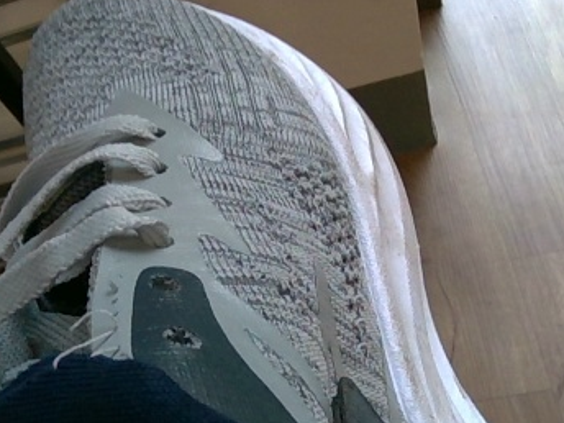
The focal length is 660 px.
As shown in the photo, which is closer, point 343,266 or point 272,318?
point 272,318

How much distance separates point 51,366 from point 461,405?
0.108 m

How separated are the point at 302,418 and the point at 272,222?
0.052 metres

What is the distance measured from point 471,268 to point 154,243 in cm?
64.7

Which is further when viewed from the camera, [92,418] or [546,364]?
[546,364]

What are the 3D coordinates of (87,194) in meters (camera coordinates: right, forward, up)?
(-0.037, 0.123, 0.003)

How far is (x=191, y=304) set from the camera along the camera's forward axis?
3.50 inches

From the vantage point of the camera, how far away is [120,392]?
6.7 cm

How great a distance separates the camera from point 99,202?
0.111 m

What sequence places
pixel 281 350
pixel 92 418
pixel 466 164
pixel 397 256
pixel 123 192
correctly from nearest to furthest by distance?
1. pixel 92 418
2. pixel 281 350
3. pixel 123 192
4. pixel 397 256
5. pixel 466 164

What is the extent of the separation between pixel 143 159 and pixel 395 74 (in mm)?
535

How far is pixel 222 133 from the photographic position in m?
0.143

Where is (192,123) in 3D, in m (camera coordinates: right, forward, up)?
(-0.020, 0.144, 0.019)

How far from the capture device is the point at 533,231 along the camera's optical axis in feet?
2.338

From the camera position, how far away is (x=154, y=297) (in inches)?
3.47

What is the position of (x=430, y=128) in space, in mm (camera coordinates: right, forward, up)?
(141, 629, 78)

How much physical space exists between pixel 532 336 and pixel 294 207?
582 mm

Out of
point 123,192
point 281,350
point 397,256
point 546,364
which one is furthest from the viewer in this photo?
point 546,364

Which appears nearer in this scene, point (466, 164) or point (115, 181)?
point (115, 181)

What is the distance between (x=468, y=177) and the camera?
30.76 inches

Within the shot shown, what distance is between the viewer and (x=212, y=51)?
165mm

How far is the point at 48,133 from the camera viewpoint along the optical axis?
15.7 cm

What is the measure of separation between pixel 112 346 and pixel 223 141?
7.0 cm
